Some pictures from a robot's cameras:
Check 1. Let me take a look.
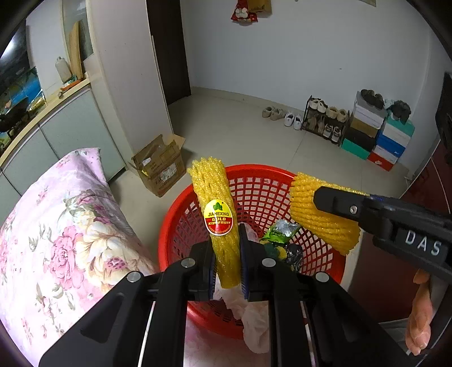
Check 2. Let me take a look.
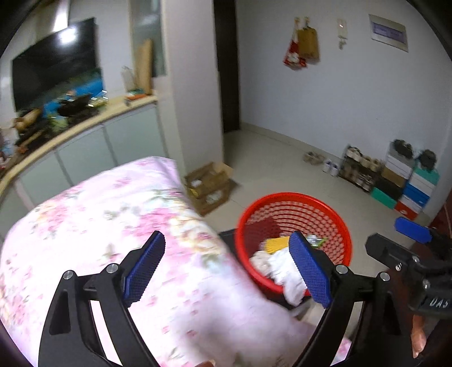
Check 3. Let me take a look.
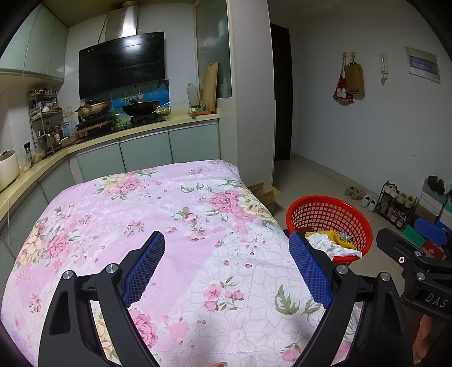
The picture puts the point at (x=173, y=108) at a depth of 1.54 m.
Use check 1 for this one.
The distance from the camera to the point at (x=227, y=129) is 1.45 m.
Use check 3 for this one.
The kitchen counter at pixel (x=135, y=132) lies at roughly 1.03 m from the camera.
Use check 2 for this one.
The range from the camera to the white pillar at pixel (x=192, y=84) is 0.84 m.
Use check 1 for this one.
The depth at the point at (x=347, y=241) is 0.11 m.
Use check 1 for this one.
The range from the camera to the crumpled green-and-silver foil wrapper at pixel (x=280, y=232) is 0.23 m.
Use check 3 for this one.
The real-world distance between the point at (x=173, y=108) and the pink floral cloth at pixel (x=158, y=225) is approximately 1.54 m.
